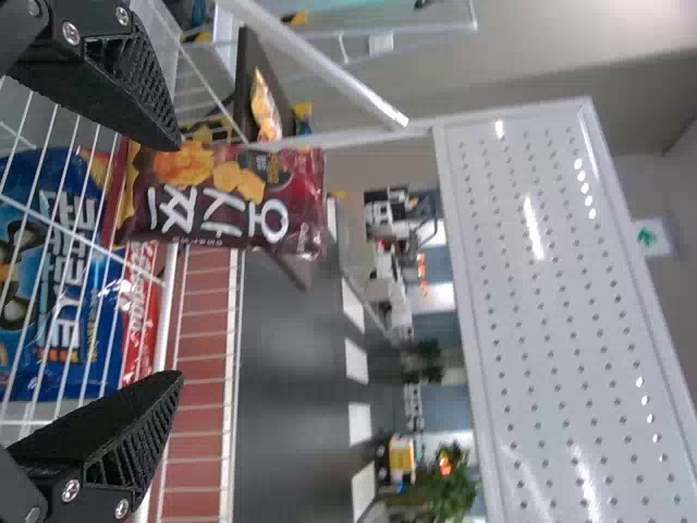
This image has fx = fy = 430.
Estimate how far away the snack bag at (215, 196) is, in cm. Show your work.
Actual span ≈ 22.5 cm
Edges: (125, 190), (323, 204)
Apparent span = √((323 − 125)² + (204 − 190)²) = 198 px
Depth = focal length × actual span ÷ apparent span = 430 × 22.5 ÷ 198 = 48.9 cm
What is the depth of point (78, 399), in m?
0.44
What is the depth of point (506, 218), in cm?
47.7
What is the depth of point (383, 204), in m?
7.88
